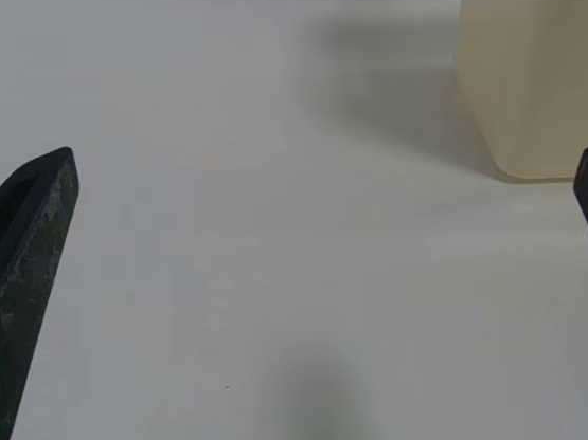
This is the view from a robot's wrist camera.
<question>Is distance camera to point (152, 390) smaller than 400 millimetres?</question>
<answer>yep</answer>
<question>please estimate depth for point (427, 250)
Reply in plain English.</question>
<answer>Point (427, 250) lies at roughly 247 millimetres from the camera.</answer>
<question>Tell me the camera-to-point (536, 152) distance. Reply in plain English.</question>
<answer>Seen from the camera, point (536, 152) lies at a depth of 267 millimetres.</answer>
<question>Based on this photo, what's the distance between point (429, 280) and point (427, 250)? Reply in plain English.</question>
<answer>distance from point (429, 280) to point (427, 250) is roughly 14 millimetres</answer>
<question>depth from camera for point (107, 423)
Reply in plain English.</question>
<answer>Seen from the camera, point (107, 423) lies at a depth of 199 millimetres.</answer>
